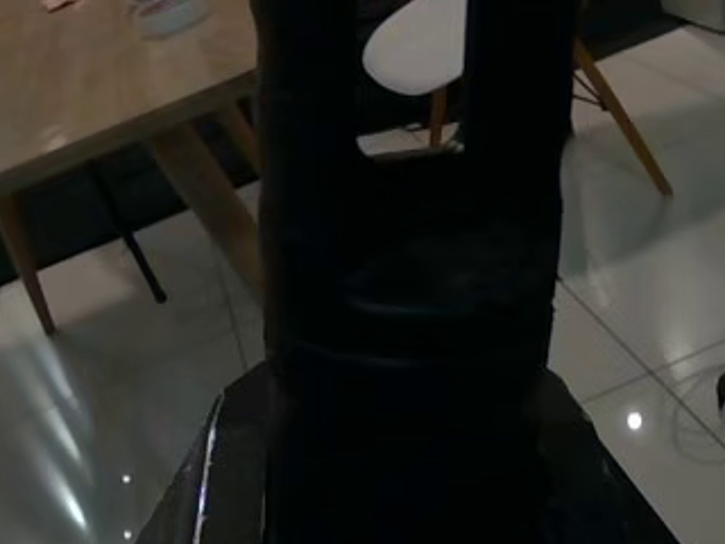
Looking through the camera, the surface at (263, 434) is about 8 cm away.
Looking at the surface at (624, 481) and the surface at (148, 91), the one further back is the surface at (148, 91).
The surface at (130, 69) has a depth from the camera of 89 cm.
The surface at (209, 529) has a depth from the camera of 7 cm.
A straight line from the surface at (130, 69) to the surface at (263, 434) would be 86 cm long.
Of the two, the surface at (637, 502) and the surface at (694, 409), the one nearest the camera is the surface at (637, 502).
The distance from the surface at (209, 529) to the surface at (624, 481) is 4 cm.
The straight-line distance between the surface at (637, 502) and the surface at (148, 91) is 78 cm.
